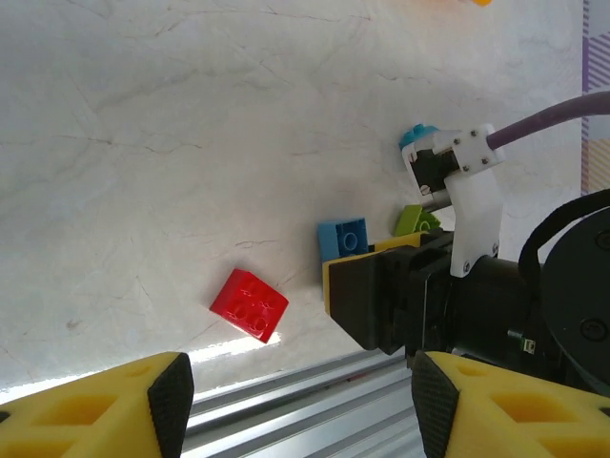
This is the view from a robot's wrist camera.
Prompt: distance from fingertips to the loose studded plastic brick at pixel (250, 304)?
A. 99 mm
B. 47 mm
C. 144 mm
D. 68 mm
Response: C. 144 mm

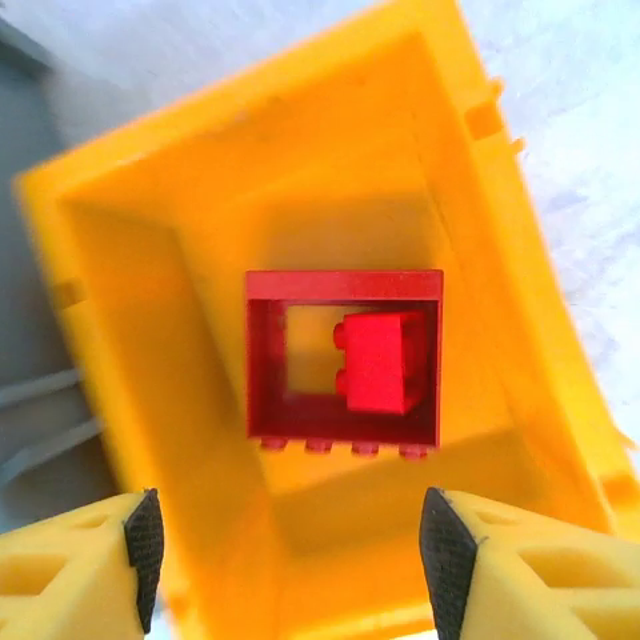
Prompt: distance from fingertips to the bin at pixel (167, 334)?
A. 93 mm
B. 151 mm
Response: A. 93 mm

